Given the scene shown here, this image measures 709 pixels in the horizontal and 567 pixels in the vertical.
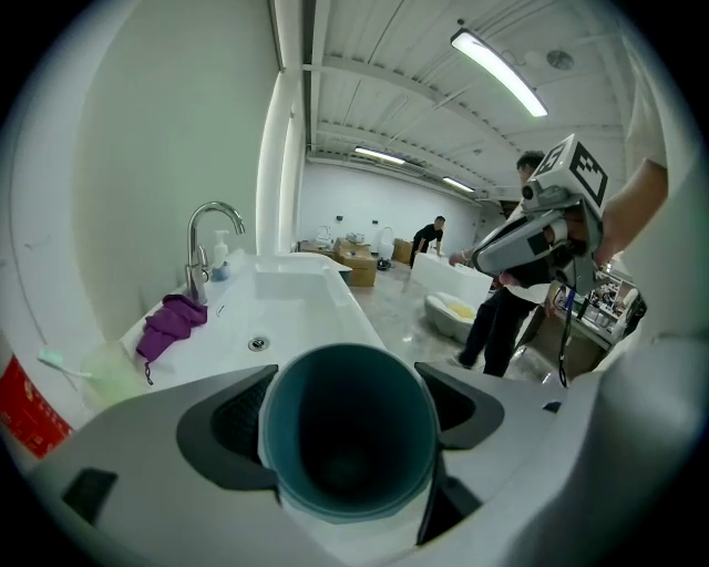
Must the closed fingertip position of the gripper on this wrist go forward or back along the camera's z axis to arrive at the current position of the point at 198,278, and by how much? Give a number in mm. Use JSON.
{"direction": "forward", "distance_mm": 234}

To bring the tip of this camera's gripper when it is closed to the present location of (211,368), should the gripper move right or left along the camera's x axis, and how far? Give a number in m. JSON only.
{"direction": "left", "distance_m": 0.312}

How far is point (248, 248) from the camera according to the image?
4.183 feet

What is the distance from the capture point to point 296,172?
254.9 cm

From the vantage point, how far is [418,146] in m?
3.112

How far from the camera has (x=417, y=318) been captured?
6.666ft

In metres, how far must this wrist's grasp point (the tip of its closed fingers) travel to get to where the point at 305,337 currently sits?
0.465

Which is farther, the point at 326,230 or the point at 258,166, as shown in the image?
the point at 326,230

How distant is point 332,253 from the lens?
8.418ft

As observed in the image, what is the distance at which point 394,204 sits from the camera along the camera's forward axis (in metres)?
4.832

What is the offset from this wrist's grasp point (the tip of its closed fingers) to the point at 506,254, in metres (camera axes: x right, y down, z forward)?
(0.147, -0.083, 0.022)

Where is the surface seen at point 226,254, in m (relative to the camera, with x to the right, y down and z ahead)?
(-0.428, -0.101, 0.488)

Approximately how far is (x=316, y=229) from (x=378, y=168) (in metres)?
2.525

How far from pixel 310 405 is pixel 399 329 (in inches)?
71.34

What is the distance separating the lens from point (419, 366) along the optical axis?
85mm

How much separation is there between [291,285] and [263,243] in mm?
1127

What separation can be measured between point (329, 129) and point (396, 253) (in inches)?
153.07

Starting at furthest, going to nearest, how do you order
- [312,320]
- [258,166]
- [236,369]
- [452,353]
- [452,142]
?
[452,142] → [452,353] → [258,166] → [312,320] → [236,369]

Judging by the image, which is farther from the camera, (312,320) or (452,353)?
(452,353)

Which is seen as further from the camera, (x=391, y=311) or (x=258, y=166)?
(x=391, y=311)

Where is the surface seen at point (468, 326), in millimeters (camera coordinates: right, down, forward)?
(1181, 435, 1490)

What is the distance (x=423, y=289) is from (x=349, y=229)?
2.873m

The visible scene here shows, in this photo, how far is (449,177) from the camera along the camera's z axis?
12.732ft

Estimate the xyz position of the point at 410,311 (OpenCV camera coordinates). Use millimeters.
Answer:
(786, 381, 2191)

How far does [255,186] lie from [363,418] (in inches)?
68.05

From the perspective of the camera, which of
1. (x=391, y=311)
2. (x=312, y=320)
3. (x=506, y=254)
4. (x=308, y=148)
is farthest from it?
(x=308, y=148)

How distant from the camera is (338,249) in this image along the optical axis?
2953 millimetres
